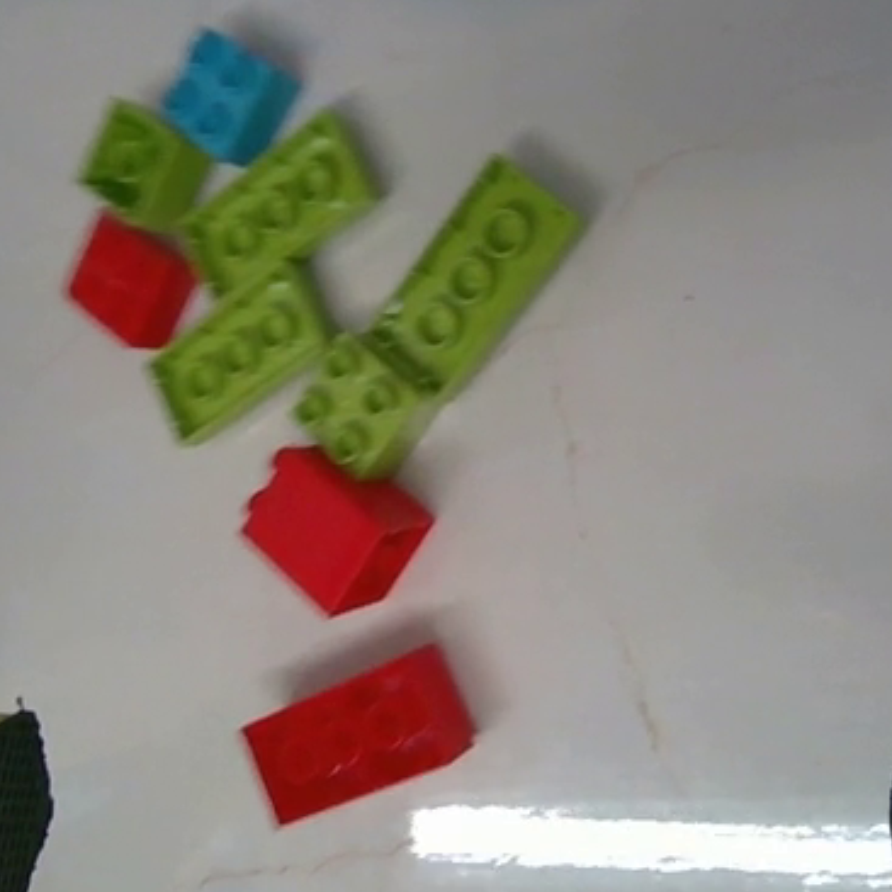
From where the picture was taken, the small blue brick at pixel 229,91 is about 11.3 inches away.
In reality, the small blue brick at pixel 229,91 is 1.4 inches wide.
